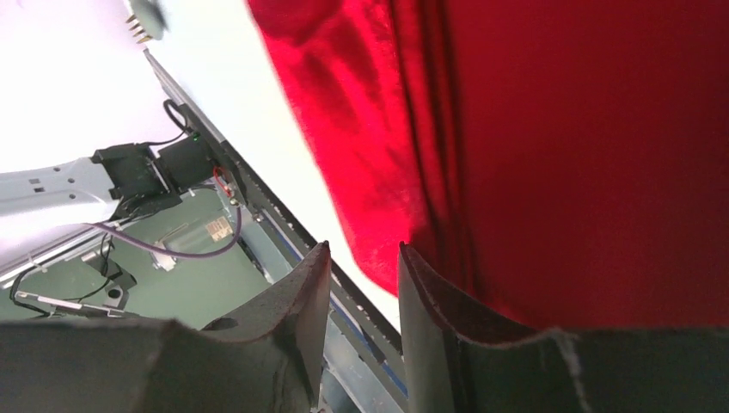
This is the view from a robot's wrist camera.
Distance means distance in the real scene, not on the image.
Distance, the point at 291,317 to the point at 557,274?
approximately 2.6 inches
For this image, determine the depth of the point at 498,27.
approximately 2.9 inches
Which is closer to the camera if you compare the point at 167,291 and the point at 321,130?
the point at 321,130
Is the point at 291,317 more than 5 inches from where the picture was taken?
no
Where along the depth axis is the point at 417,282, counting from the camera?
approximately 4.0 inches
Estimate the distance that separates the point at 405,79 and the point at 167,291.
approximately 43.8 inches
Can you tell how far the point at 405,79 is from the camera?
approximately 3.8 inches
